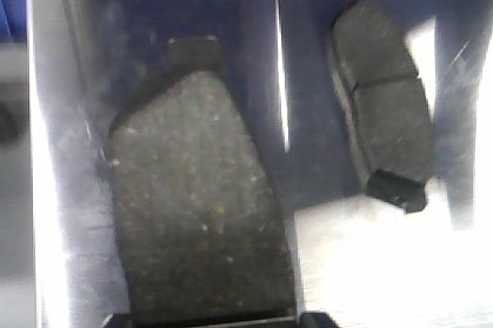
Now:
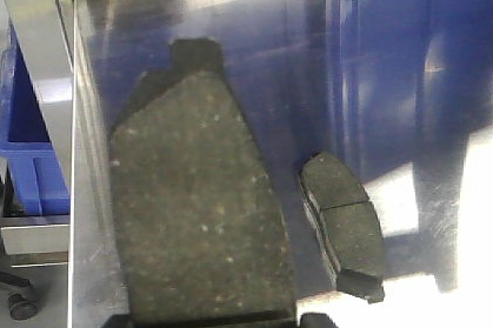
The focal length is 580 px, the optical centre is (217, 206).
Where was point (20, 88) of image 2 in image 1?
out of view
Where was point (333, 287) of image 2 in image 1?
[363, 190]
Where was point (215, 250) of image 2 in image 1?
moved
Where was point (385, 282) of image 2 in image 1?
[429, 185]
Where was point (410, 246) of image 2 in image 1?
[463, 136]
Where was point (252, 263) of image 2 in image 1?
moved
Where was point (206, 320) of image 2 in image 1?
moved
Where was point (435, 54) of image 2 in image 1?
out of view
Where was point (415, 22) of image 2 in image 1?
out of view
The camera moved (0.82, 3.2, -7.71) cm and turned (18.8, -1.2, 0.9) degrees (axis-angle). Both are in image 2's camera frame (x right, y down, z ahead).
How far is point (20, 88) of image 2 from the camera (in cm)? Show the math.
Match in image 1: out of view, so can't triangulate
Depth by eye ≈ 89.3 cm
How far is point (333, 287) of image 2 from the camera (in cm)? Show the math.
Match in image 1: (363, 190)
Lens distortion: small
With the camera's turn undone = (363, 190) rotated by (-18.8, 1.2, -0.9) degrees = (384, 384)
Shift in y = 384 - 287 = 97 px
Pixels from centre = 384 - 206 = 178 px
Depth = (focal length × move down - pixels from centre × move ahead) / shift = (580 × 3.2 - 178 × (-7.71)) / 97 = (1856 - (-1372.38)) / 97 = 3228.38 / 97 = 33.3 cm
